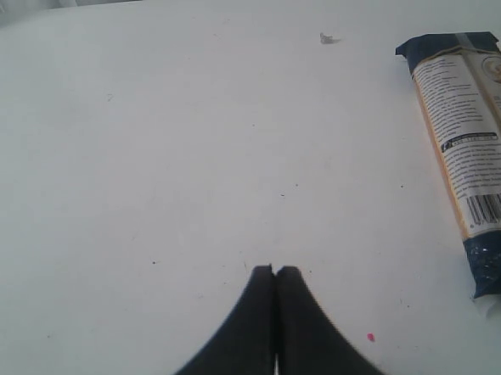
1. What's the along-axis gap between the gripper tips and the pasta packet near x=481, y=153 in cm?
The pasta packet near x=481, y=153: 20.1 cm.
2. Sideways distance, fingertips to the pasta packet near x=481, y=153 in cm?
It comes to 15.5 cm right.
